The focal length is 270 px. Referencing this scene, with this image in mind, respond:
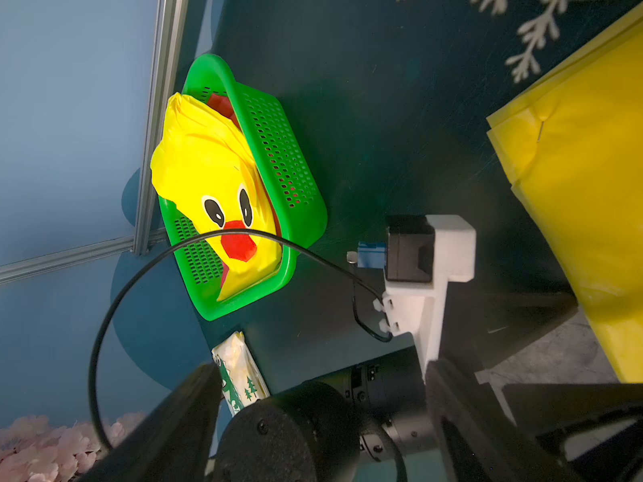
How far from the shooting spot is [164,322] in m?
0.845

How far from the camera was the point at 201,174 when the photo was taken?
409 millimetres

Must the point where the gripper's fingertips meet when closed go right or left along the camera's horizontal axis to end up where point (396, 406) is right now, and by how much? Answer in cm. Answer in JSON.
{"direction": "right", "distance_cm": 4.8}

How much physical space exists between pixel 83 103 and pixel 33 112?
0.072 metres

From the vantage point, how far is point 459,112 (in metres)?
0.220

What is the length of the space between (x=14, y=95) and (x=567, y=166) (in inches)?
27.39

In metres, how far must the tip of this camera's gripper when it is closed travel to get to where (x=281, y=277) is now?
0.187

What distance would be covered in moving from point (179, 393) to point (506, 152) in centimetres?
23.9

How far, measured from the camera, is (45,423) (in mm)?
599

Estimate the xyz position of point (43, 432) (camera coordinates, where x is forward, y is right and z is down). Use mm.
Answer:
(585, -611, 390)

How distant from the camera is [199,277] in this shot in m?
0.529

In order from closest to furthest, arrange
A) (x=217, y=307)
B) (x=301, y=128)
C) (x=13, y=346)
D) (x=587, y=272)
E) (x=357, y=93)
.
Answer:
(x=587, y=272) → (x=357, y=93) → (x=301, y=128) → (x=217, y=307) → (x=13, y=346)

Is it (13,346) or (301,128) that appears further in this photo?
(13,346)

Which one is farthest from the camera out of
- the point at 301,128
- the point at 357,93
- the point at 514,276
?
the point at 301,128

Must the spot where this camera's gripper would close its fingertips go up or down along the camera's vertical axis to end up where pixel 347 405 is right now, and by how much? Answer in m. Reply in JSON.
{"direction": "down", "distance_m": 0.049}

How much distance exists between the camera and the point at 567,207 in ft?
0.593

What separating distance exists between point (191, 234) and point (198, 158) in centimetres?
19.9

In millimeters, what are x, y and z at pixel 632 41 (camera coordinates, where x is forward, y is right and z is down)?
(150, 171, -103)

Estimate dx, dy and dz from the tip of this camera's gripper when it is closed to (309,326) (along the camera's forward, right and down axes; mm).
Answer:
(337, -18, 79)

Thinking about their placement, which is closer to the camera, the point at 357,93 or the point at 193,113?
the point at 357,93

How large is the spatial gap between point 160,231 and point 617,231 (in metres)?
1.001

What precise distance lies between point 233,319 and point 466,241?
1.990 feet

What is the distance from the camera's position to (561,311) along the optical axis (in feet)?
0.646

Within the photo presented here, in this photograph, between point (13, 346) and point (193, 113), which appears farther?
point (13, 346)

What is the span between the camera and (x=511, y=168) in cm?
20.2

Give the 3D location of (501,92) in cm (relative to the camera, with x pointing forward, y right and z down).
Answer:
(19.9, 13.1, -10.2)

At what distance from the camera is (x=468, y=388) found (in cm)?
8.1
